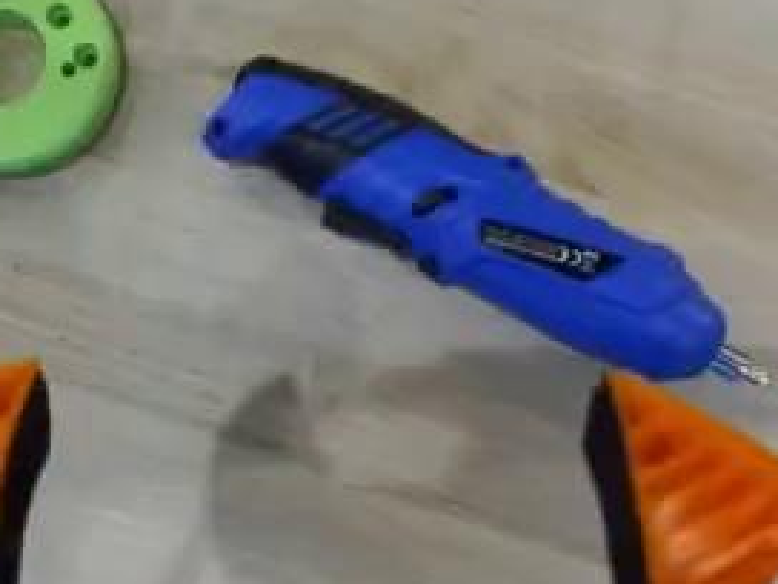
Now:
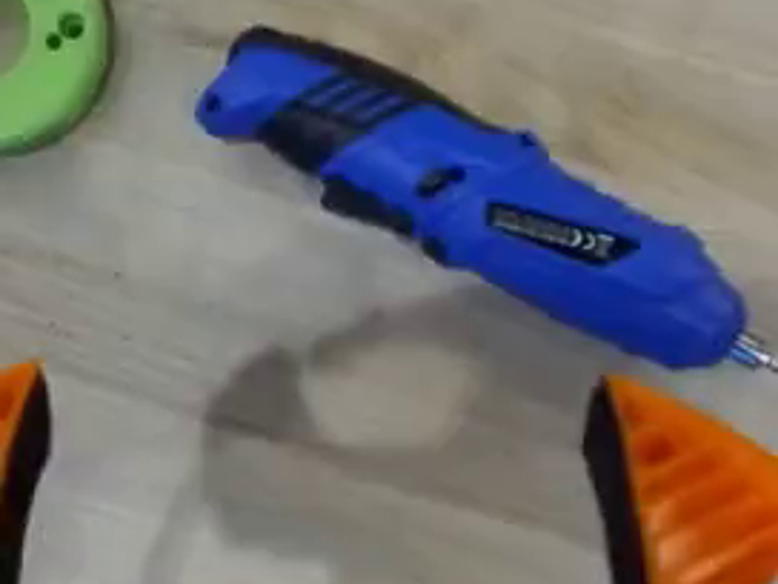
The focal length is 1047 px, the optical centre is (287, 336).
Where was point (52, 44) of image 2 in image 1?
[67, 72]
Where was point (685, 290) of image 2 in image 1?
[667, 304]
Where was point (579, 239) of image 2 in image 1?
[566, 255]
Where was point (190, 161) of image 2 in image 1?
[197, 184]
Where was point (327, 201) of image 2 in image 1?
[327, 221]
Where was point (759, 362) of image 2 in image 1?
[738, 373]
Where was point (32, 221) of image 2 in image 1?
[45, 240]
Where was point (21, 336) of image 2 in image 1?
[31, 349]
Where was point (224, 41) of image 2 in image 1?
[230, 71]
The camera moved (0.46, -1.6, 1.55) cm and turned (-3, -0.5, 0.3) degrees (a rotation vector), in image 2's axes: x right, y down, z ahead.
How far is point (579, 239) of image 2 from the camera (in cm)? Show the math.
Match in image 1: (566, 255)
Lens distortion: small
Without the rotation = (566, 255) rotated by (3, 0.5, -0.3) degrees = (577, 198)
Parallax in y = 198 - 239 = -41 px
Pixels from centre = 198 - 336 = -138 px
Depth = (focal length × move down - pixels from centre × move ahead) / parallax = (1047 × (-1.6) - (-138) × 1.55) / (-41) = (-1675.2 - (-213.9)) / (-41) = -1461.3 / (-41) = 35.6 cm
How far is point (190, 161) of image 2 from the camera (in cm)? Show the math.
Match in image 1: (197, 184)
Lens distortion: small
Without the rotation = (197, 184) rotated by (3, 0.5, -0.3) degrees = (204, 128)
Parallax in y = 128 - 161 = -33 px
Pixels from centre = 128 - 336 = -208 px
Depth = (focal length × move down - pixels from centre × move ahead) / parallax = (1047 × (-1.6) - (-208) × 1.55) / (-33) = (-1675.2 - (-322.4)) / (-33) = -1352.8 / (-33) = 41.0 cm
